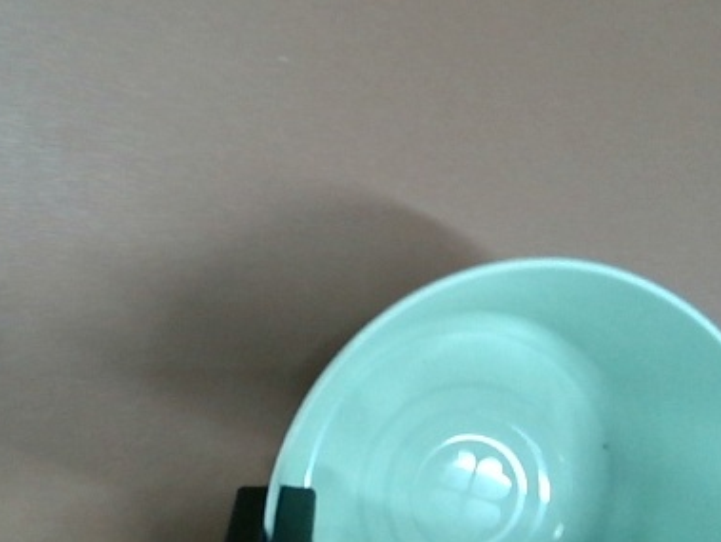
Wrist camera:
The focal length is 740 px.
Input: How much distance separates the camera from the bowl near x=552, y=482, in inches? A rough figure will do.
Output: 8 in
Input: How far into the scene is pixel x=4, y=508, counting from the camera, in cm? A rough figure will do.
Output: 18 cm
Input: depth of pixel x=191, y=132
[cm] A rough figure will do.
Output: 19 cm
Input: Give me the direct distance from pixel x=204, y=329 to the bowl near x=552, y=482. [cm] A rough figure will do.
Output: 10 cm
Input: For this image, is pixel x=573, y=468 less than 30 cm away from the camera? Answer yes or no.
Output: Yes
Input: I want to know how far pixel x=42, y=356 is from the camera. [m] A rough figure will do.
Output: 0.18 m
